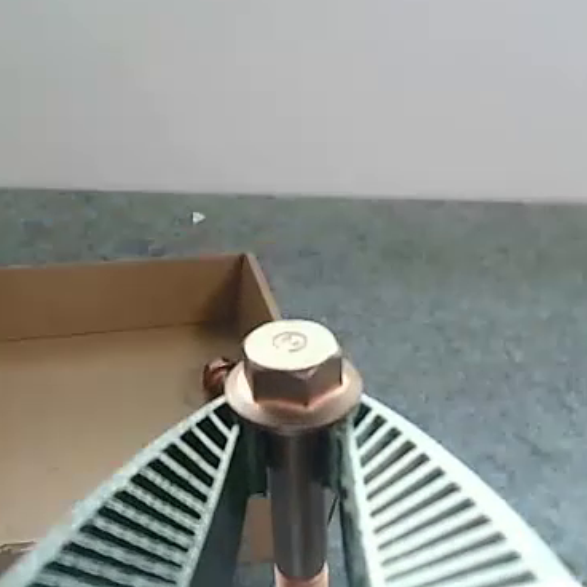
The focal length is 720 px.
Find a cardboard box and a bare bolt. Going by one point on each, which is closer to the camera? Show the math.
Cardboard box: at (72, 362), depth ~ 38.1 cm
Bare bolt: at (292, 354), depth ~ 11.4 cm
Comparison: 11.4 < 38.1
Closer to the camera: bare bolt
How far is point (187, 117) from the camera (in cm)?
48.7
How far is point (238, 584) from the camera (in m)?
0.307
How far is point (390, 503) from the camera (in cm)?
9.7
